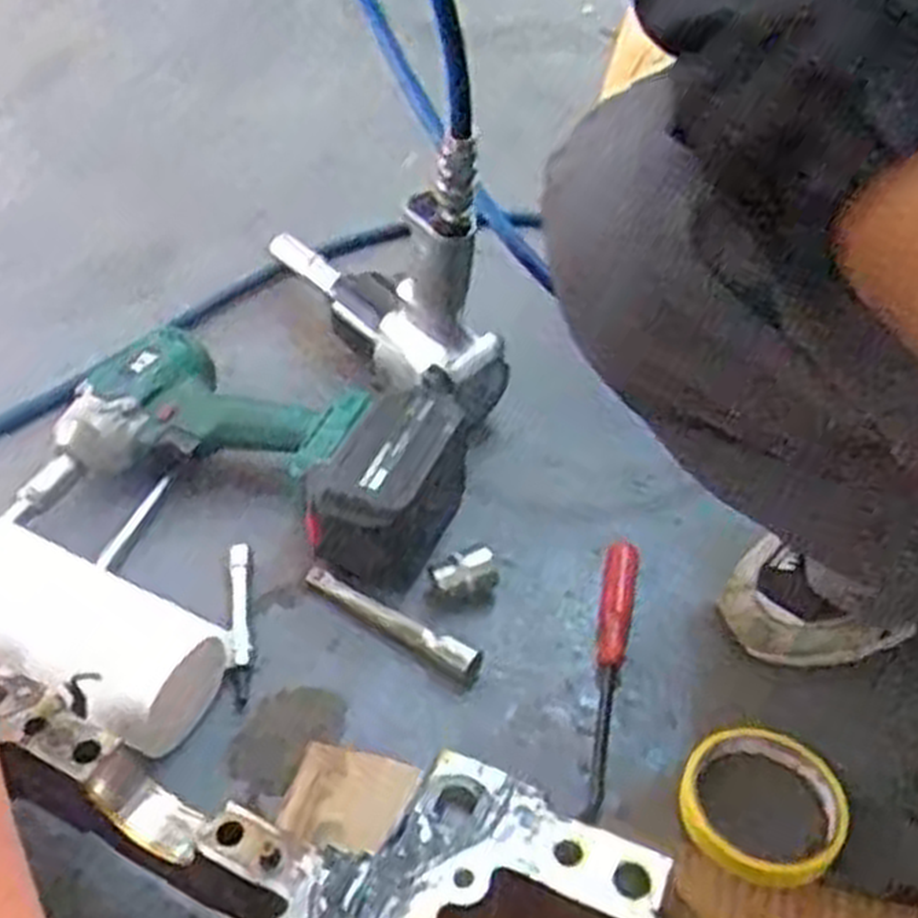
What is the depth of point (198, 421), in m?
0.696
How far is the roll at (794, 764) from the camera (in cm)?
60.0
